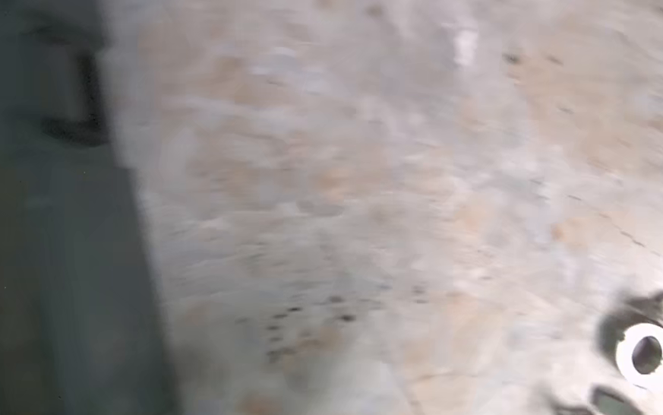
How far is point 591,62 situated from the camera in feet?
0.518

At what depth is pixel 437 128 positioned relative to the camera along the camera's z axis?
0.562 ft

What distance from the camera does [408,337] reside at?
177 mm

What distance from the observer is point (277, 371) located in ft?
0.615

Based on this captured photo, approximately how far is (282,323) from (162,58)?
9.4cm

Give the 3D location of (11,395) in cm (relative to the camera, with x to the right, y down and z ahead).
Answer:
(-10.0, 5.7, 19.7)

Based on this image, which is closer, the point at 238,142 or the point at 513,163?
the point at 513,163

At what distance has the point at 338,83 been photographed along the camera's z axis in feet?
0.584

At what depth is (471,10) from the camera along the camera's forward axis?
166mm

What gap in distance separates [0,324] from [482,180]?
16.5cm

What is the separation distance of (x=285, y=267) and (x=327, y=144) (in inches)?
1.66

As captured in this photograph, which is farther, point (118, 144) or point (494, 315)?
point (118, 144)

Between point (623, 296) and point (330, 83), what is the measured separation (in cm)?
12.2

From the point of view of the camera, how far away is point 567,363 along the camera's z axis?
0.541 ft

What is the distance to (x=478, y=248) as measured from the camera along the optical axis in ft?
0.558

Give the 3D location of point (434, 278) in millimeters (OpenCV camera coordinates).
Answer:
(37, 23, 174)

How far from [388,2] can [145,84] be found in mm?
87

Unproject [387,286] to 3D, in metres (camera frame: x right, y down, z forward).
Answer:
(0.021, 0.025, 0.178)

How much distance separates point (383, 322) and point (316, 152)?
0.196 ft

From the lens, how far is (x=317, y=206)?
182 millimetres

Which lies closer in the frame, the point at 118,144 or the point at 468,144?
the point at 468,144
